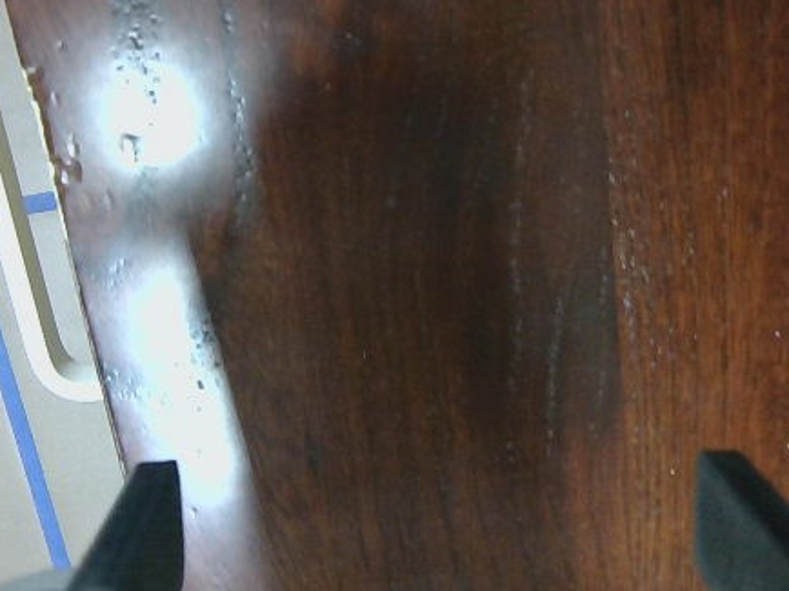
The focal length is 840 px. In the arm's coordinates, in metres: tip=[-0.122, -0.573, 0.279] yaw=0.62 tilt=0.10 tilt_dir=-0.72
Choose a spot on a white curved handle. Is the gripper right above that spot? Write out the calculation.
White curved handle: pixel (64, 377)
Where the gripper would land: (406, 324)
Error right in the picture ≈ -0.114 m
Error up in the picture ≈ -0.035 m
Picture right, in the arm's axes = (cos(yaw), sin(yaw)) = (cos(0.62), sin(0.62)) = (0.814, 0.581)
Picture up, in the arm's axes = (-sin(yaw), cos(yaw)) = (-0.581, 0.814)
Move = error right * picture right + error up * picture up = -0.114 * (0.814, 0.581) + (-0.035) * (-0.581, 0.814) = (-0.072, -0.095) m
Target = tip + move = (-0.122, -0.573) + (-0.072, -0.095) = (-0.194, -0.668) m
Length of the move = sqrt((-0.072)^2 + (-0.095)^2) = 0.119 m
Lined up (within 0.02 m)? 0.119 >= 0.02, so no
